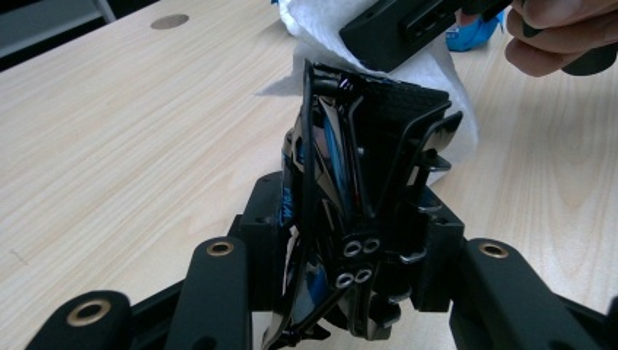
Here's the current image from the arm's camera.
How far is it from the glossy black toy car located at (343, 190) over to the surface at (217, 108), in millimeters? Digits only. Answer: 216
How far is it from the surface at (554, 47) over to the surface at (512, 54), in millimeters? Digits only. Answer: 24
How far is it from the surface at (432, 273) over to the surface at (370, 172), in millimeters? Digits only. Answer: 28
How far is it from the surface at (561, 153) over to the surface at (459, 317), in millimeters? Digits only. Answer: 184
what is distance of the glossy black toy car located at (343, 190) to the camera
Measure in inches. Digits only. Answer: 2.9
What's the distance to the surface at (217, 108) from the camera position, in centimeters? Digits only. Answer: 26.4
